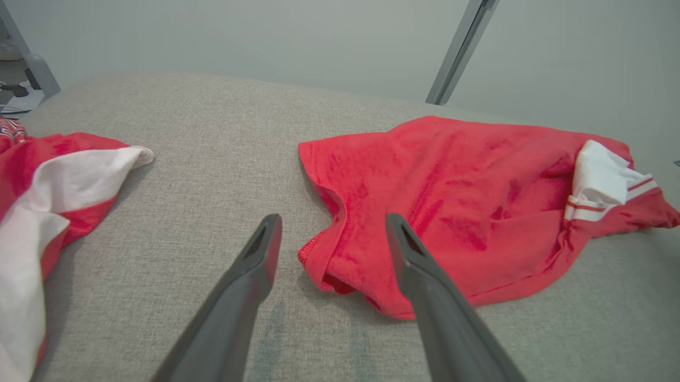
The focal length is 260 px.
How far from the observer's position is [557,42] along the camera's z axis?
596mm

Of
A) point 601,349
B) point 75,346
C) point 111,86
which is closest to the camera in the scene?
point 75,346

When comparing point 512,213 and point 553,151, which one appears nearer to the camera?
point 512,213

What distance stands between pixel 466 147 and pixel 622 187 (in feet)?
0.434

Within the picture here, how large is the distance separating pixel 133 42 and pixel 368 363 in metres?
0.749

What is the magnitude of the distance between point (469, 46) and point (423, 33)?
12.4 cm

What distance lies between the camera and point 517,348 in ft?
0.531

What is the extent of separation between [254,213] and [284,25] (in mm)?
518

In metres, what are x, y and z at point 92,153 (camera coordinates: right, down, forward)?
(-0.157, -0.030, 0.159)

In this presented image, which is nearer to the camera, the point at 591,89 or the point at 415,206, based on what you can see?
the point at 415,206

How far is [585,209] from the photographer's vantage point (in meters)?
0.211

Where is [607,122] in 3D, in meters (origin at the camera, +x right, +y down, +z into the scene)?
(0.815, -0.238, 0.758)

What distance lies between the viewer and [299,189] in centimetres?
21.7

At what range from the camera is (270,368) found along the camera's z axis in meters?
0.134

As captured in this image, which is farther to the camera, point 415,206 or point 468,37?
point 468,37

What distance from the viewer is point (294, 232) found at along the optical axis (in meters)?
0.188

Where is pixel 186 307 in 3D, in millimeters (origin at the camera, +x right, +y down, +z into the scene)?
(-87, 61, 145)

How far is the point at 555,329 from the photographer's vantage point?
174 mm

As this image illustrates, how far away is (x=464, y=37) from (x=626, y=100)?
1.833 ft

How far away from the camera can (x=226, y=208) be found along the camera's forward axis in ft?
0.630

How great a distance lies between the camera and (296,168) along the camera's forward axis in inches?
9.15

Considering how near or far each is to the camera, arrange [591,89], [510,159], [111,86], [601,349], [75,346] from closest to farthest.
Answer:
1. [75,346]
2. [601,349]
3. [510,159]
4. [111,86]
5. [591,89]

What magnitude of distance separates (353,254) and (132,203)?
0.530 feet
